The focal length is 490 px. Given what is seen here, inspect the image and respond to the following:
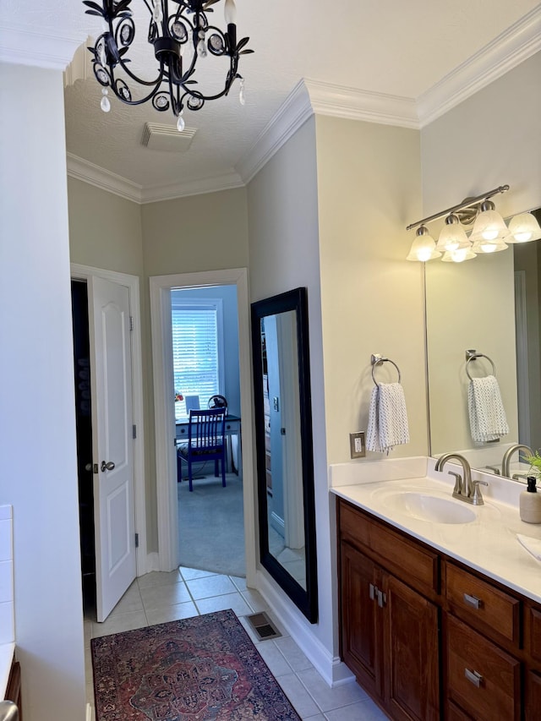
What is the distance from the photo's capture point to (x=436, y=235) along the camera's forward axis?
7.98 ft

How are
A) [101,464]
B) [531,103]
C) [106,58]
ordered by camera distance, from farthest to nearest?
[101,464] > [531,103] > [106,58]

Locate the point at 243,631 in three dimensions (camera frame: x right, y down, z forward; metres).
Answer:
(-0.15, 1.51, 2.73)

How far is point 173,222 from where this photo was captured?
3416mm

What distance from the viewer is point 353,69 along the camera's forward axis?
212cm

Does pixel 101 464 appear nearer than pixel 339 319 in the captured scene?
No

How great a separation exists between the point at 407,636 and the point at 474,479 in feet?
2.38

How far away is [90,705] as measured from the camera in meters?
2.19

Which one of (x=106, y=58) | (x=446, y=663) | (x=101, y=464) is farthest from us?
(x=101, y=464)

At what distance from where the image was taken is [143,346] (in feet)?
11.4

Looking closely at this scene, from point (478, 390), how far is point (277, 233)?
1.34 metres

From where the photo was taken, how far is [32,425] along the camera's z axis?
5.68ft

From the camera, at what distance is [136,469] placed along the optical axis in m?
3.41

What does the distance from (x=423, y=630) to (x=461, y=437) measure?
917 millimetres

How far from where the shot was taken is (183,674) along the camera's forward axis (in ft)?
7.81

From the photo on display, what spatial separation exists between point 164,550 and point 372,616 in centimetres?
193

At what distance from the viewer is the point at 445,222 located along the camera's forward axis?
2229mm

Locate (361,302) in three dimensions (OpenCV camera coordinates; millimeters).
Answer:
(438, -281, 2371)

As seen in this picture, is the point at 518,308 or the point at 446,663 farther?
the point at 518,308

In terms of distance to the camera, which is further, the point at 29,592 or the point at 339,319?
the point at 339,319

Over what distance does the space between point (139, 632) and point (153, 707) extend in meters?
0.63

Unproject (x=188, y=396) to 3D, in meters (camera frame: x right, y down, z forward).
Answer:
(-1.09, 0.49, 6.59)

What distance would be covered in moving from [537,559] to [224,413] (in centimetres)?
468
